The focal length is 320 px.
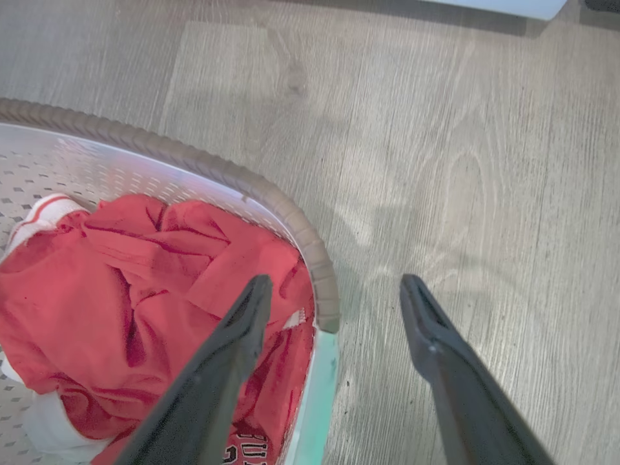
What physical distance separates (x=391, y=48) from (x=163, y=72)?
0.760 ft

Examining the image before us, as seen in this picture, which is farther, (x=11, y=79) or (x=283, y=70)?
(x=11, y=79)

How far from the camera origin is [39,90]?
34.7cm

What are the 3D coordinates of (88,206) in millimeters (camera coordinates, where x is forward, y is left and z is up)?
(279, 189, 22)

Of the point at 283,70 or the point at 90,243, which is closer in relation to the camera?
the point at 90,243

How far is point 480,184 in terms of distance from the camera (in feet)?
0.931

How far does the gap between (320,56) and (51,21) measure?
310 mm

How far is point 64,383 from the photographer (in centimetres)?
24.5

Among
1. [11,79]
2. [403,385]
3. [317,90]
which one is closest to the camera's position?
[403,385]

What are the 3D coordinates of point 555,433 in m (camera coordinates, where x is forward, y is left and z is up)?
(0.252, -0.210, -0.173)

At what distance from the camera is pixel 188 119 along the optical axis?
1.057 ft

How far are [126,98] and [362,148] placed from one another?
24.6 centimetres

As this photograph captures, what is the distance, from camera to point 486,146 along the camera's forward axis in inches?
11.28

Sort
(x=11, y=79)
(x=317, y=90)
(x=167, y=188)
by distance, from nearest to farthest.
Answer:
1. (x=167, y=188)
2. (x=317, y=90)
3. (x=11, y=79)

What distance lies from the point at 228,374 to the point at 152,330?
0.598 ft

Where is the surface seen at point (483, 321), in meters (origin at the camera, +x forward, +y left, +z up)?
(0.270, -0.152, -0.079)

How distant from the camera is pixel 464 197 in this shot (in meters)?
0.284

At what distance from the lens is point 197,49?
1.078ft

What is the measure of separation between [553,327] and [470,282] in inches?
3.19

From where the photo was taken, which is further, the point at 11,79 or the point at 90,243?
the point at 11,79

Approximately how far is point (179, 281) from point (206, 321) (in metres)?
0.033

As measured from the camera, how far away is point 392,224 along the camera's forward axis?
0.951 ft

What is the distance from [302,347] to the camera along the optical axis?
22.9cm
